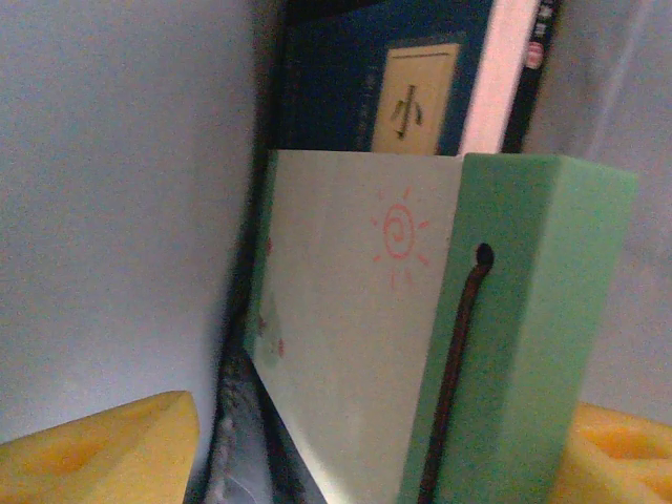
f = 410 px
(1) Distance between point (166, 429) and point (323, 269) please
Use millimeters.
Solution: 55
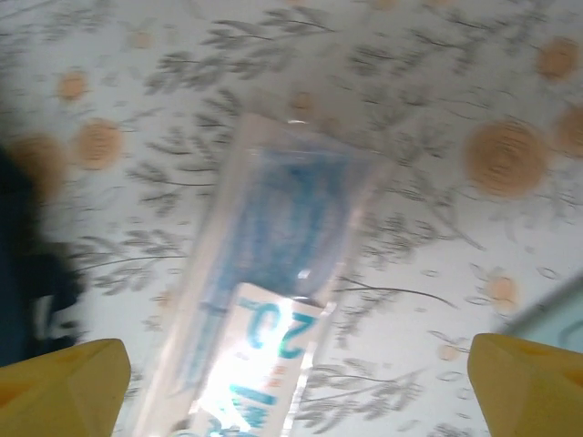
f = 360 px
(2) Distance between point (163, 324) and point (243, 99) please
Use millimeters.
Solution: 132
